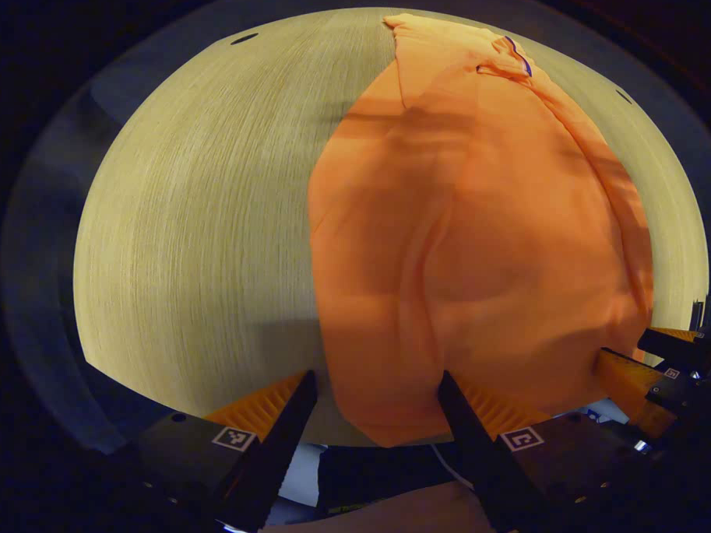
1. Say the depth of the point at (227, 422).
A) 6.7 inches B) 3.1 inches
B
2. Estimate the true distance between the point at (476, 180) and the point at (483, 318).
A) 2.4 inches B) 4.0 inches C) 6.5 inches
B
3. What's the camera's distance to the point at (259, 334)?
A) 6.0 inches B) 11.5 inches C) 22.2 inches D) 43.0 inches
A
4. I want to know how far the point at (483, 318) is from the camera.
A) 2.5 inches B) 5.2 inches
B
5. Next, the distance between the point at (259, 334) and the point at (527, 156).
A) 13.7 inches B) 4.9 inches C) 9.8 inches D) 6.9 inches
C
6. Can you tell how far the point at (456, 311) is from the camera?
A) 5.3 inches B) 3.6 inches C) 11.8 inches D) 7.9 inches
A
